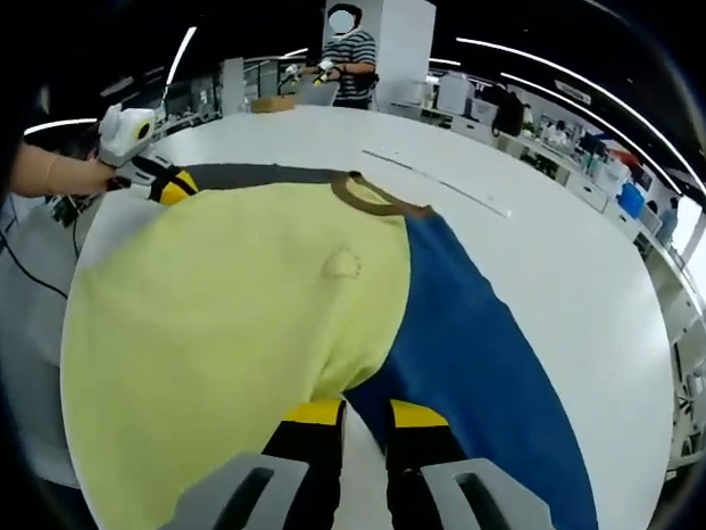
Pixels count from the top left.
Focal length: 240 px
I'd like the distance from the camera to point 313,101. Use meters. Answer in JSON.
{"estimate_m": 1.308}

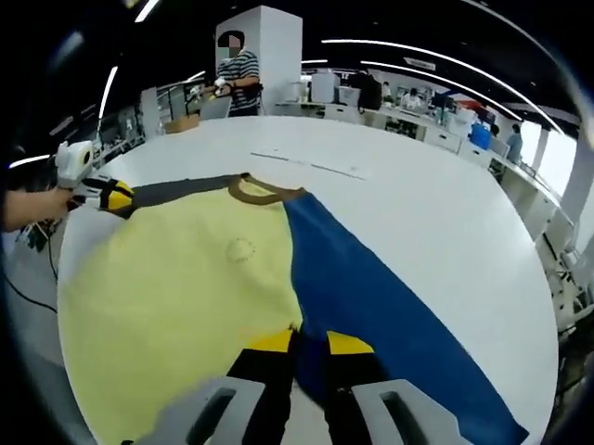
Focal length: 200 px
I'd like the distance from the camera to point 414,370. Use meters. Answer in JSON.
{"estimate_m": 0.104}

